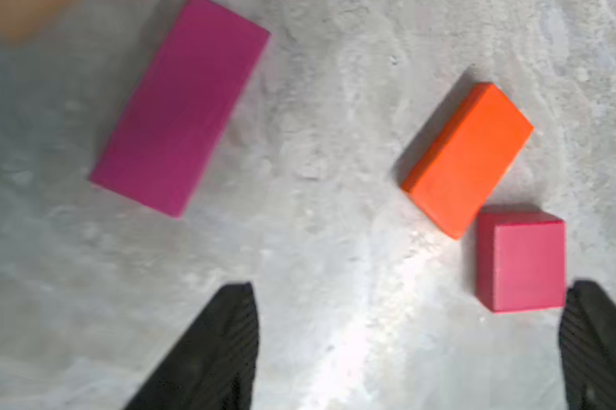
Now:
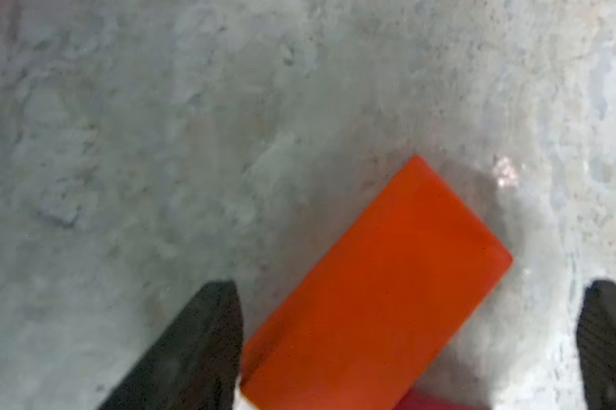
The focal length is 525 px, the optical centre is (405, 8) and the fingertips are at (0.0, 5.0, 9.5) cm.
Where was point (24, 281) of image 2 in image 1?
[302, 214]
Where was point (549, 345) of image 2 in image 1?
[562, 169]
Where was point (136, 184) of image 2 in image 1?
[341, 148]
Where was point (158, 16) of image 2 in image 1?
[328, 61]
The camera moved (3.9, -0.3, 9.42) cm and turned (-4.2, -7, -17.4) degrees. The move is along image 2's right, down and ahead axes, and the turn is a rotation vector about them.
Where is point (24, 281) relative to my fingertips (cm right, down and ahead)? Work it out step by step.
Match in image 1: (302, 214)
Lens distortion: small
Corrected for the turn = (302, 214) rotated by (4.2, 7, 17.4) degrees = (320, 139)
Parallax in x = 320 − 24 = 296 px
Pixels from centre = 320 − 405 = -85 px
Depth = (focal length × move right − pixels from centre × move ahead) ÷ parallax = (525 × 3.9 − (-85) × 9.42) ÷ 296 = (2047.5 − (-800.7)) ÷ 296 = 2848.2 ÷ 296 = 9.6 cm
Right of the camera ≈ -7.0 cm
Down from the camera ≈ 4.7 cm
From the fingertips = (right, down, depth) − fingertips = (-7.0, 4.7, 9.6) − (0.0, 5.0, 9.5) = (-7.0, -0.3, 0.1) cm
Between the fingers? no
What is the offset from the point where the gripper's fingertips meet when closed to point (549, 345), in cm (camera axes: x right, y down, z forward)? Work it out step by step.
Match in image 1: (562, 169)
Lens distortion: small
Corrected for the turn = (562, 169) rotated by (4.2, 7, 17.4) degrees = (578, 183)
Parallax in y = 183 − 345 = -162 px
Pixels from centre = 183 − 8 = 175 px
Depth = (focal length × move down − pixels from centre × move ahead) ÷ parallax = (525 × (-0.3) − 175 × 9.42) ÷ (-162) = (-157.5 − 1648.5) ÷ (-162) = -1806 ÷ (-162) = 11.1 cm
Right of the camera ≈ 3.1 cm
Down from the camera ≈ 6.6 cm
From the fingertips = (right, down, depth) − fingertips = (3.1, 6.6, 11.1) − (0.0, 5.0, 9.5) = (3.1, 1.6, 1.6) cm
Between the fingers? no
